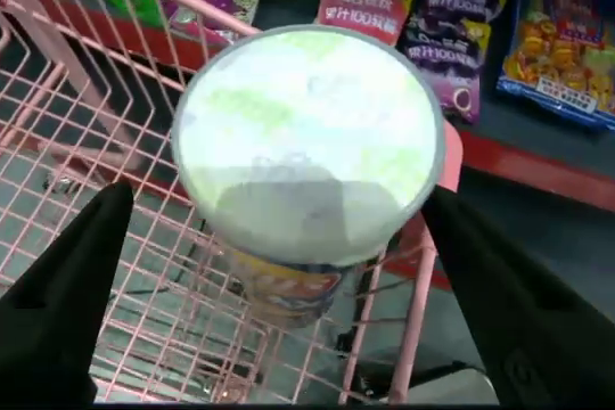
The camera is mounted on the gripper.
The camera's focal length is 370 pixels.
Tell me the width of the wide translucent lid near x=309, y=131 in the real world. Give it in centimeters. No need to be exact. Looks like 7 centimeters.
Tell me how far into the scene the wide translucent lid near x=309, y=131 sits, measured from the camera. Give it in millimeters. Somewhere near 89 millimeters.
